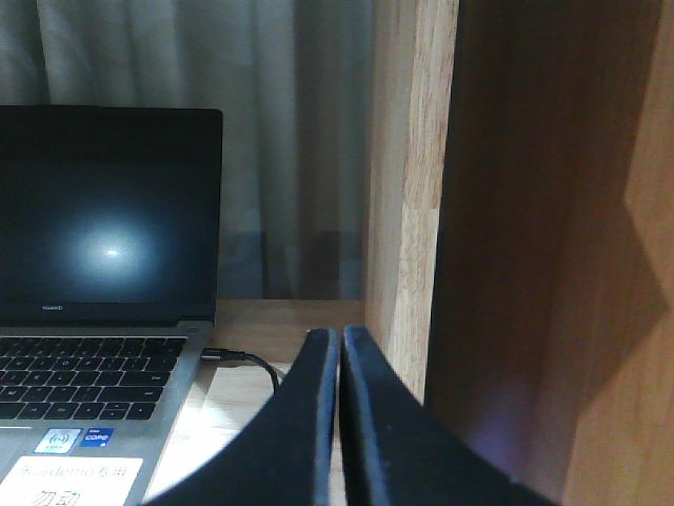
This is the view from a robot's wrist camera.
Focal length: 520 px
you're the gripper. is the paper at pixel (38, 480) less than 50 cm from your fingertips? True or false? True.
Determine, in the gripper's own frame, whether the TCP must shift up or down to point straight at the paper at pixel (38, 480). Down.
